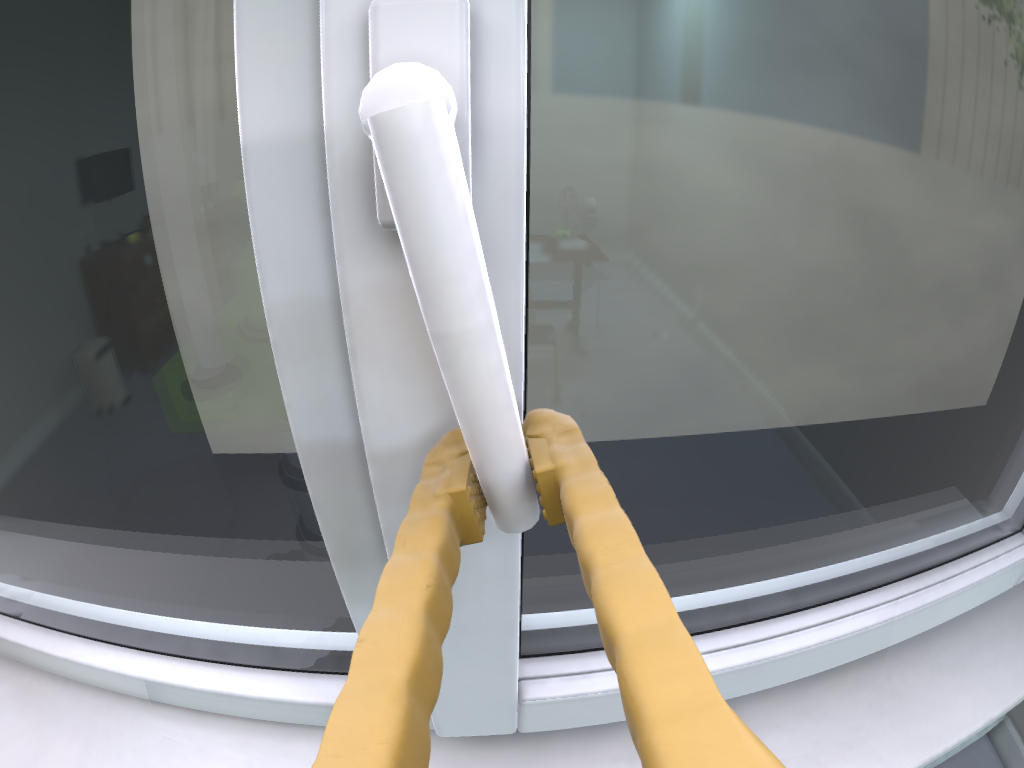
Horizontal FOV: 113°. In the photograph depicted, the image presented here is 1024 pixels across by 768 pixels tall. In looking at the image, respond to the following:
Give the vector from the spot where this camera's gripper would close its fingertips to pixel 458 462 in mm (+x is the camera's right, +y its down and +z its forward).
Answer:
(-14, -1, -19)

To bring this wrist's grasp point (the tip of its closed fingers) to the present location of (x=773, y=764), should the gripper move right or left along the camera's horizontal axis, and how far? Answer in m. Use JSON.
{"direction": "right", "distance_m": 0.031}

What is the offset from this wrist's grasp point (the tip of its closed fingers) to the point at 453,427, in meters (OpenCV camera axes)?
(-0.020, -0.008, 0.018)

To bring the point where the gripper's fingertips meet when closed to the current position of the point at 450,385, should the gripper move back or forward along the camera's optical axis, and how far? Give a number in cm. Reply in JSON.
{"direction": "back", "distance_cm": 4.5}

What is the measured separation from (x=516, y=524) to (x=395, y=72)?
0.407 feet

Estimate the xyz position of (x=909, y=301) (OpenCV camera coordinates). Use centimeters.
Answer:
(203.5, -42.2, 209.6)

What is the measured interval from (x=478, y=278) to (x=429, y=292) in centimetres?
1.1

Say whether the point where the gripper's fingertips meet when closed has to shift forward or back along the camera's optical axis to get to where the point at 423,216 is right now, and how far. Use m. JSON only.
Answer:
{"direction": "back", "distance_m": 0.069}

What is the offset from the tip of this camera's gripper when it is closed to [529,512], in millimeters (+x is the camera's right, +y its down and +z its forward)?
(7, 14, -20)

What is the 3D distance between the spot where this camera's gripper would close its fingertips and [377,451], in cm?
5.3

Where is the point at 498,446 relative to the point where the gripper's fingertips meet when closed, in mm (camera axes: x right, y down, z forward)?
(-2, -8, -37)

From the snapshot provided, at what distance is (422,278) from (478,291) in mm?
13

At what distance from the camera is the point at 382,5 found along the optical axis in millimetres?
111

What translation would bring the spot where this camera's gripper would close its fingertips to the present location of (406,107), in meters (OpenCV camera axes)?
(-0.019, -0.079, -0.081)

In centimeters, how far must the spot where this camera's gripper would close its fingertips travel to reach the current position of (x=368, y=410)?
5.3

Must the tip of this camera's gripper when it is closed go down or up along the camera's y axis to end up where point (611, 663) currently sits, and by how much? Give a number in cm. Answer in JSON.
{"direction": "down", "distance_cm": 2.4}

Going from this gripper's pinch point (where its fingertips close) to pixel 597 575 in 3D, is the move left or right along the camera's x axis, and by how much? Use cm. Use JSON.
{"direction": "right", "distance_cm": 1.7}

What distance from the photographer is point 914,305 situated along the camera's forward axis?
83.07 inches

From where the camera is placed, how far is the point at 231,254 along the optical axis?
1.75 meters

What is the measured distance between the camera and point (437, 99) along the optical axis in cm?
9.4
